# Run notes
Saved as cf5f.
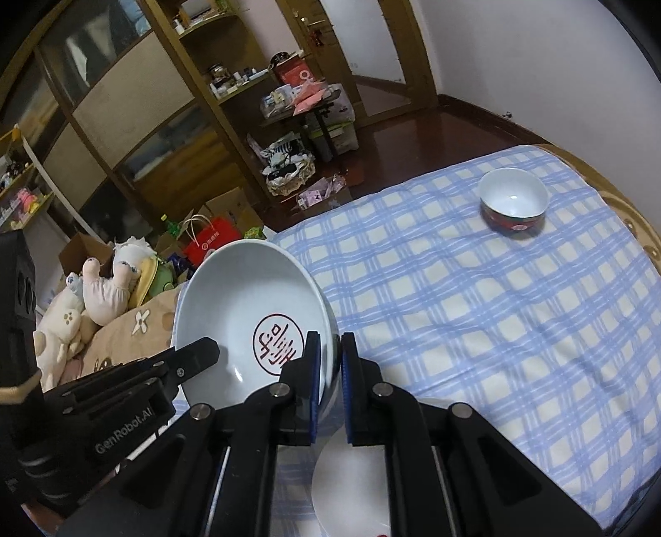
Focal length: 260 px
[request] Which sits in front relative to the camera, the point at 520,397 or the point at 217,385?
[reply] the point at 217,385
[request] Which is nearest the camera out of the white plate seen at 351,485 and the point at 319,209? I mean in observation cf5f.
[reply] the white plate seen at 351,485
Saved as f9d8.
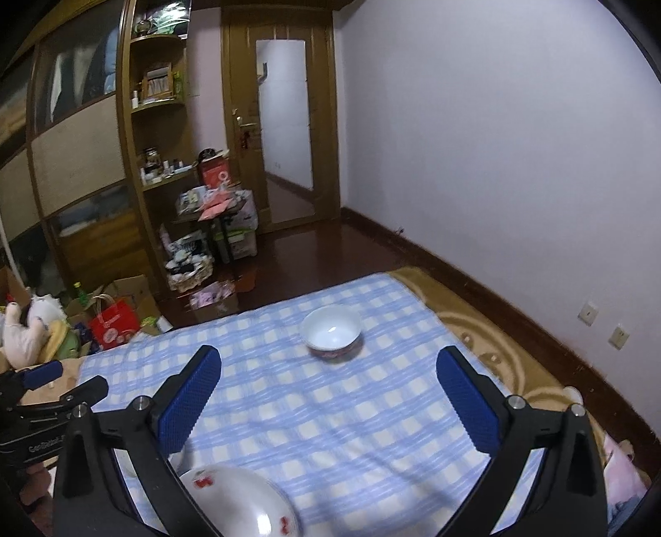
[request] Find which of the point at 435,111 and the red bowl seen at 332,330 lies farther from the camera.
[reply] the point at 435,111
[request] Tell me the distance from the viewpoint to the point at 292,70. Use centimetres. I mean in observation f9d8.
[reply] ~158.7 centimeters
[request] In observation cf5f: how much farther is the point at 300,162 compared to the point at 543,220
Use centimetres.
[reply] ~94.2 centimeters
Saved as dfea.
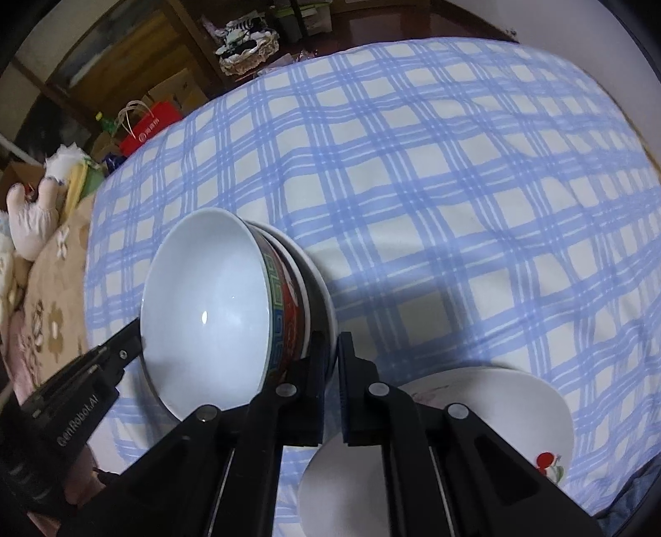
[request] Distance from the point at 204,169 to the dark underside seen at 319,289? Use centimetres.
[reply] ~20.3 centimeters
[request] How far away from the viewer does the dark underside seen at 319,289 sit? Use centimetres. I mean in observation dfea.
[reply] ~13.0 centimeters
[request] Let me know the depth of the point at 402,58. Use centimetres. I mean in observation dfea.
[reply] ~21.1 centimeters
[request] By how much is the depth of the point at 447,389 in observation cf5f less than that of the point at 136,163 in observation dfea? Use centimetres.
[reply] 3.9 centimeters
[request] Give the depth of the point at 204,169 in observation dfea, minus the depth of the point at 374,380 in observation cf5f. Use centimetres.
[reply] 14.9 centimeters
